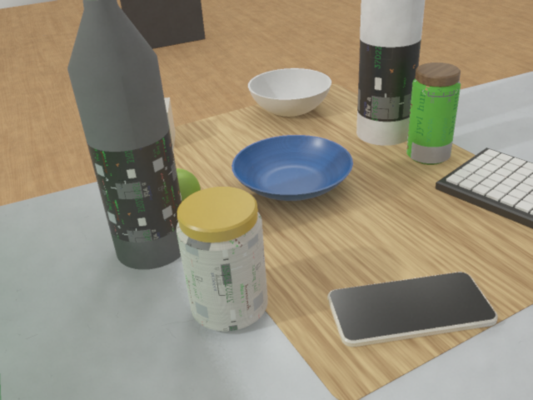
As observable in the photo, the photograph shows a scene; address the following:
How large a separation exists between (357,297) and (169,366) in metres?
0.199

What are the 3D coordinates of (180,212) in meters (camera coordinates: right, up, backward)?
(-0.079, -0.011, -0.503)

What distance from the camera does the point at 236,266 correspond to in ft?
1.636

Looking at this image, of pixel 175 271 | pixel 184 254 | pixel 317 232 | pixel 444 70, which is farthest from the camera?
pixel 444 70

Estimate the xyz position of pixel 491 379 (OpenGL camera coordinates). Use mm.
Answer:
(198, -158, -483)

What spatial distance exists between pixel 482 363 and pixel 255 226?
0.241 metres

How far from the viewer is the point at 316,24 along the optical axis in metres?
3.569

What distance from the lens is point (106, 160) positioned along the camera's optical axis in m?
0.561

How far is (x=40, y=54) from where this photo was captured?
336.8cm

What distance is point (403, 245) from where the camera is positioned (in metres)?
0.645

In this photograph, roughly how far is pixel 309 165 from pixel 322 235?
0.164m

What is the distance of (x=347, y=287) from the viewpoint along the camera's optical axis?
0.578 m

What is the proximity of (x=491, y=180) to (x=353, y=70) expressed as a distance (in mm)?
2211

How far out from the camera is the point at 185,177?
70.0cm

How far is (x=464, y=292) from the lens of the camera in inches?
22.15

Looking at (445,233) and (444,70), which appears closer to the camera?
(445,233)

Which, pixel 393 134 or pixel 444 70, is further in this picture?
pixel 393 134
